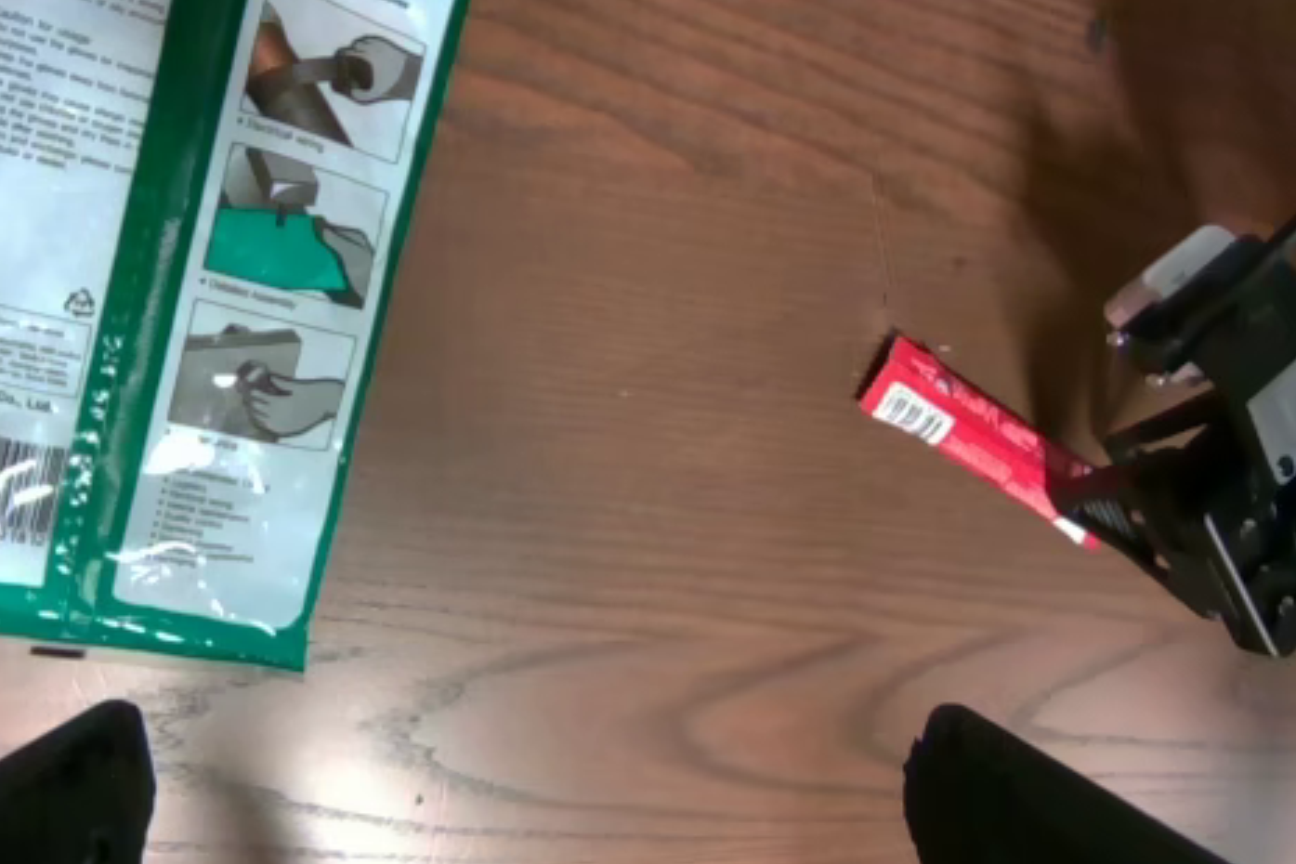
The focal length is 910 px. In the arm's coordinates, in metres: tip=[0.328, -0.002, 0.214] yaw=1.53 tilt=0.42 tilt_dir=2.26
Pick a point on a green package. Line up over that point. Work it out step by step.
Green package: at (168, 238)
Going straight down, the gripper lands at: (315, 427)
Gap right in the picture: about -0.041 m
Gap up in the picture: about 0.059 m
Picture right, in the arm's axes = (cos(yaw), sin(yaw)) = (cos(1.53), sin(1.53)) = (0.041, 0.999)
Picture up, in the arm's axes = (-sin(yaw), cos(yaw)) = (-0.999, 0.041)
Move = gap right * picture right + gap up * picture up = -0.041 * (0.041, 0.999) + 0.059 * (-0.999, 0.041) = (-0.061, -0.039) m
New position = tip + move = (0.328, -0.002) + (-0.061, -0.039) = (0.267, -0.041) m
Length of the move = sqrt((-0.061)^2 + (-0.039)^2) = 0.072 m
Already lined up (within 0.02 m)? 0.072 >= 0.02, so no
